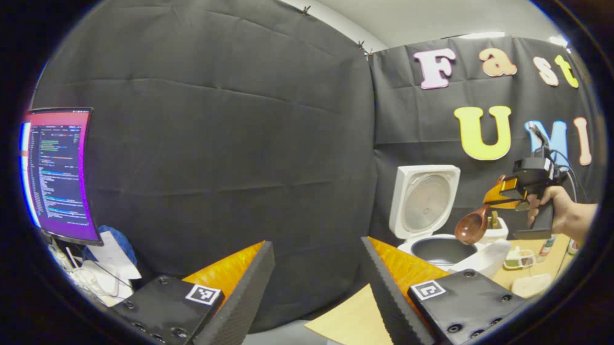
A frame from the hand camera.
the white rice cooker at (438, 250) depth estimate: 50.9 centimetres
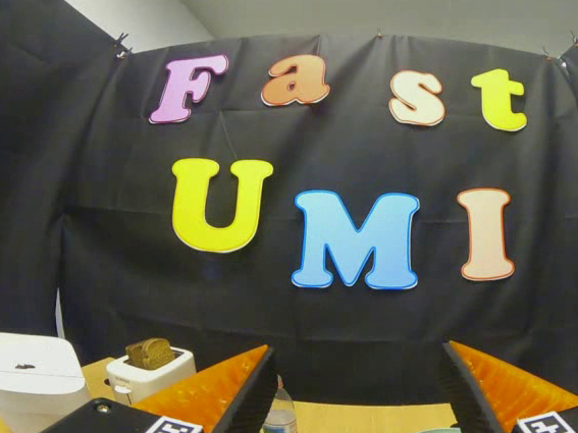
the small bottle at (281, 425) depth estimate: 45.6 centimetres
